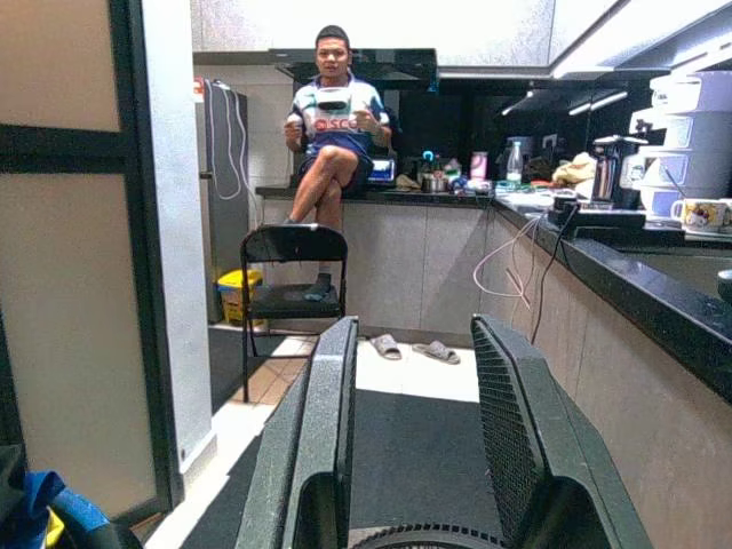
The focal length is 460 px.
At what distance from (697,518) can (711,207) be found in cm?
80.0

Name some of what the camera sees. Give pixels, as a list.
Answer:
- black folding chair (283, 300)
- person (328, 136)

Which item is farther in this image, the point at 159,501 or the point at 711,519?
the point at 159,501

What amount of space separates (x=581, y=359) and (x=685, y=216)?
1.550ft

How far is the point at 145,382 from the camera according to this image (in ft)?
3.675

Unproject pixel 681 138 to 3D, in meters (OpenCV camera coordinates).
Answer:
(0.786, -0.332, 1.167)

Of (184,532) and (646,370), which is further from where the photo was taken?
(184,532)

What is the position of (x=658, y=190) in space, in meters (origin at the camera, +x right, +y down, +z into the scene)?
(0.777, -0.215, 1.244)

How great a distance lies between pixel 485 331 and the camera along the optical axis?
98 millimetres

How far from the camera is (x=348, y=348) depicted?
0.098 meters

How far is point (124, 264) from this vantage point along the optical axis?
103.6cm

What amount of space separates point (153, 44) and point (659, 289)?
3.576 feet

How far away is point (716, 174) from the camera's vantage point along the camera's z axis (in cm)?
114.9

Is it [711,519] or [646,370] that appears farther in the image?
[646,370]

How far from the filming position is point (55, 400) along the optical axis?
946 mm

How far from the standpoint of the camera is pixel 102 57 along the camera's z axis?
94.0 cm

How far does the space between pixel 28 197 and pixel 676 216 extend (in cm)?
139.2

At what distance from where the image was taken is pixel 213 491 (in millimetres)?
1290
